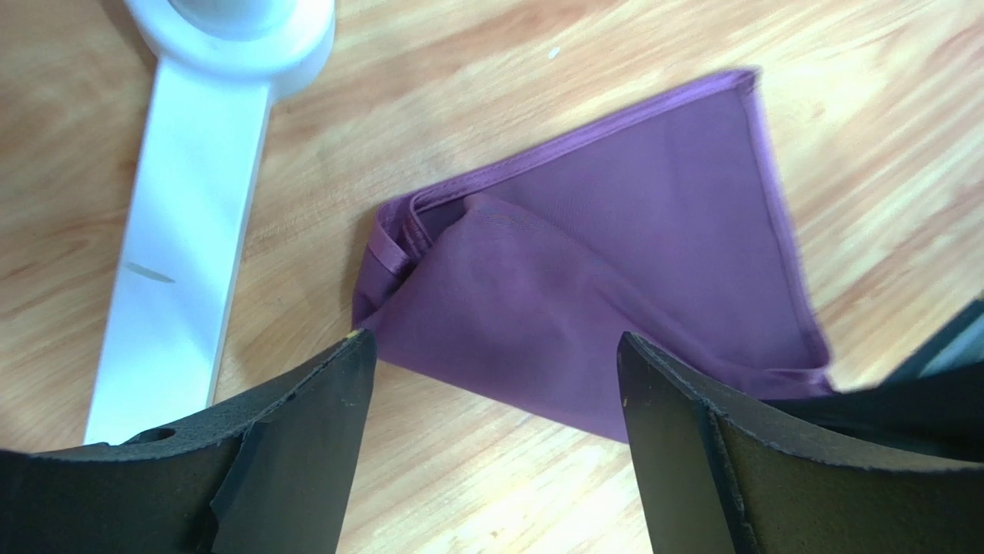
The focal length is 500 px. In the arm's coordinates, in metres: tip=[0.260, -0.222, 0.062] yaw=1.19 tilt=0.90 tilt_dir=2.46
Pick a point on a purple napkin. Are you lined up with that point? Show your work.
Purple napkin: at (616, 233)
Going straight down, the gripper lands at: (452, 326)
Offset right in the image ~ 0.078 m
Offset up in the image ~ 0.039 m
Image right, in the arm's axes = (cos(yaw), sin(yaw)) = (cos(1.19), sin(1.19)) = (0.372, 0.928)
Image up, in the arm's axes = (-sin(yaw), cos(yaw)) = (-0.928, 0.372)
Move = offset right * image right + offset up * image up = 0.078 * (0.372, 0.928) + 0.039 * (-0.928, 0.372) = (-0.007, 0.087) m
Goal = tip + move = (0.260, -0.222) + (-0.007, 0.087) = (0.253, -0.135) m
Length of the move = sqrt((-0.007)**2 + 0.087**2) = 0.087 m
Lined up (within 0.02 m)? 0.087 >= 0.02, so no
